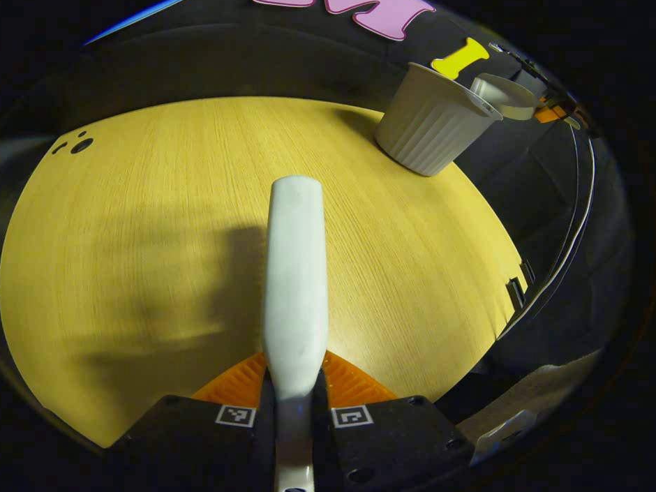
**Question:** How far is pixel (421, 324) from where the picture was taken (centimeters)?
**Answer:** 25

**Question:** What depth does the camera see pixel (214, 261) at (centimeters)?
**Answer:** 19

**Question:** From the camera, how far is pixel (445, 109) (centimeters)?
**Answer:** 27

